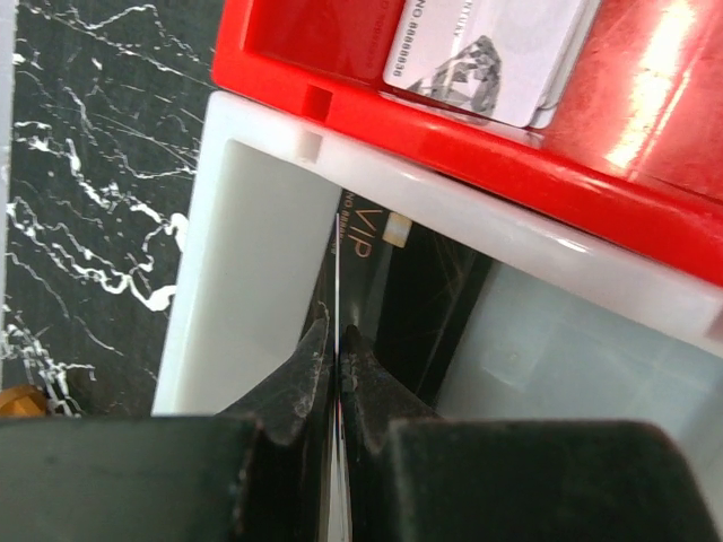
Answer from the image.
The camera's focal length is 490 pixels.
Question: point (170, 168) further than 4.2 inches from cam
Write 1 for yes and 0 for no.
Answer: 1

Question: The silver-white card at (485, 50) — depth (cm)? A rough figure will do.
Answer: about 15 centimetres

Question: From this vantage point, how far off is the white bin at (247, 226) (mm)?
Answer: about 142 millimetres

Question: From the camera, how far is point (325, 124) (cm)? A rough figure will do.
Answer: about 11 centimetres

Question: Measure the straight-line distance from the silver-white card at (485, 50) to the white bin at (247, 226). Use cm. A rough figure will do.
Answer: about 9 centimetres

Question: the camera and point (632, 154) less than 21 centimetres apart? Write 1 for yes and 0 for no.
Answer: 1

